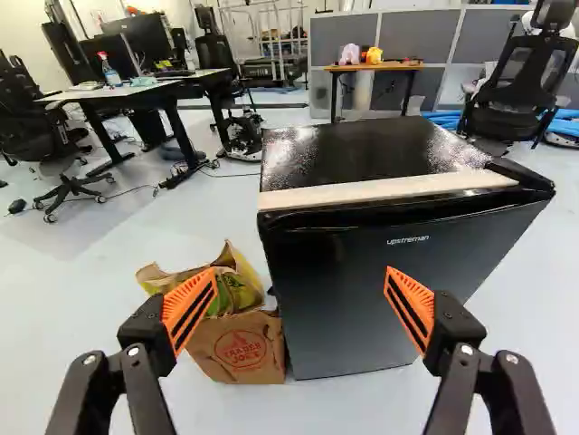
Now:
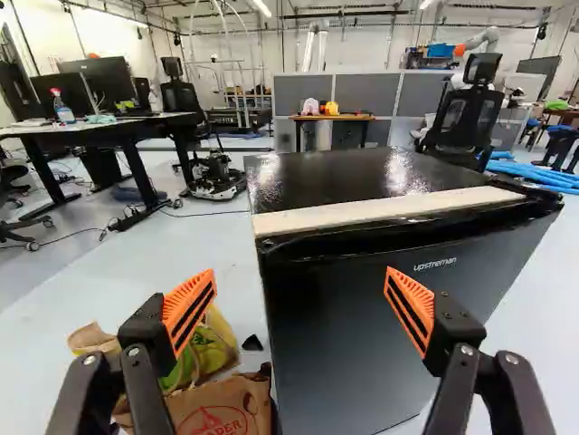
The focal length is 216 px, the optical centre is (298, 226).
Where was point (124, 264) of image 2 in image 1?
[173, 217]
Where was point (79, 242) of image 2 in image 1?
[136, 197]
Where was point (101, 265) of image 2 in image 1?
[156, 217]
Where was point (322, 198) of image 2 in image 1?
[320, 178]
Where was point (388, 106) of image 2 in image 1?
[443, 50]
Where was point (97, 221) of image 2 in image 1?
[149, 179]
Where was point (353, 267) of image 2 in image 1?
[334, 238]
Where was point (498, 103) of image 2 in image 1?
[571, 54]
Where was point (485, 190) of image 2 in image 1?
[478, 175]
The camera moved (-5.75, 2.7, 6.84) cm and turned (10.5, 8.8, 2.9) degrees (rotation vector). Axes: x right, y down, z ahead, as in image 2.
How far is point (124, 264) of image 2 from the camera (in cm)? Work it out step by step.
In image 1: (173, 217)
Lens distortion: small
Corrected for the turn = (173, 217) rotated by (-10.5, -8.8, -2.9) degrees = (123, 266)
Parallax in y = 266 - 264 = 2 px, too small to triangulate
Depth: about 134.0 cm
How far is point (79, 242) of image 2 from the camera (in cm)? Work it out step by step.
In image 1: (136, 197)
Lens distortion: small
Corrected for the turn = (136, 197) rotated by (-10.5, -8.8, -2.9) degrees = (77, 246)
Parallax in y = 246 - 242 = 4 px, too small to triangulate
Depth: about 154.7 cm
